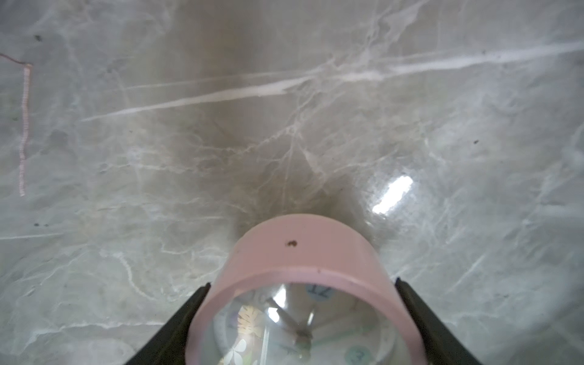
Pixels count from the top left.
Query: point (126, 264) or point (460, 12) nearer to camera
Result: point (460, 12)
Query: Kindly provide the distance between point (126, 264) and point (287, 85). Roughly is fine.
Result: about 15 cm
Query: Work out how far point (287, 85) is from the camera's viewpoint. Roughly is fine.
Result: about 10 cm
